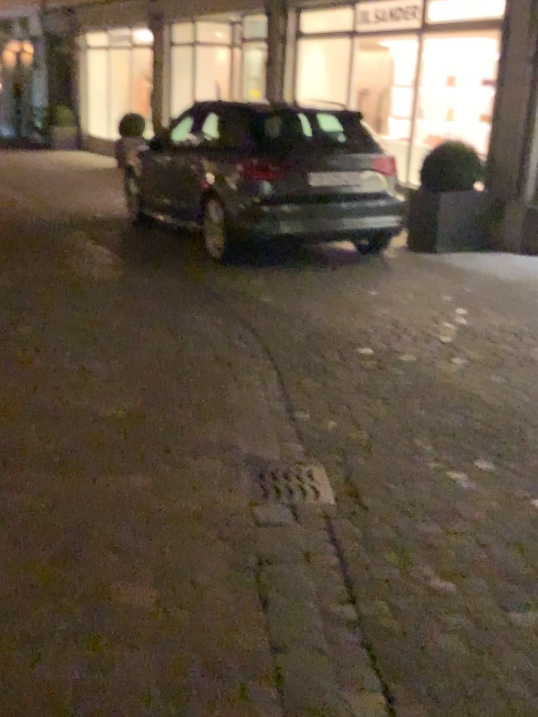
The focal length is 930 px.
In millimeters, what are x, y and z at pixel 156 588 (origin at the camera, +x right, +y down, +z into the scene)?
(-325, 666, 2687)

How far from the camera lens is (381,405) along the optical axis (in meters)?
4.48

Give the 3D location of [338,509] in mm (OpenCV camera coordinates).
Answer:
(251, 547, 3329)

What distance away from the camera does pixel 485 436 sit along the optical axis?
408 cm

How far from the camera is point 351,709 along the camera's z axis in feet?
7.19

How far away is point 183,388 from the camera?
15.1ft

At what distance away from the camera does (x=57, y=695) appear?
215cm

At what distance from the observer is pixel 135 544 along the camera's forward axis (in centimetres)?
295

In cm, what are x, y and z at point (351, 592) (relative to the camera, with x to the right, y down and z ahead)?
(25, 70, 274)

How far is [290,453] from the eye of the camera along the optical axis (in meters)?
3.86

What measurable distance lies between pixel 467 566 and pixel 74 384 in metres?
2.32

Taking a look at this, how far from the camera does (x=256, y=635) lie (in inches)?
97.5

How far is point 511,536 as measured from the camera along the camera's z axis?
312 centimetres
